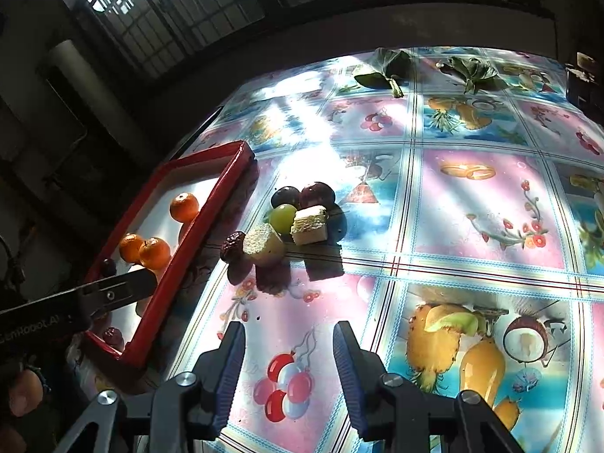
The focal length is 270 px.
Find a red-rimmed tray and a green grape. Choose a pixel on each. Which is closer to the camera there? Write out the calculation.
Red-rimmed tray: at (208, 173), depth ≈ 36.0 cm
Green grape: at (282, 217), depth ≈ 21.5 cm
Comparison: 21.5 < 36.0
Closer: green grape
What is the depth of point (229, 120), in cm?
49.2
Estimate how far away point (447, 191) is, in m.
0.18
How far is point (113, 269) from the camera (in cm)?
32.1
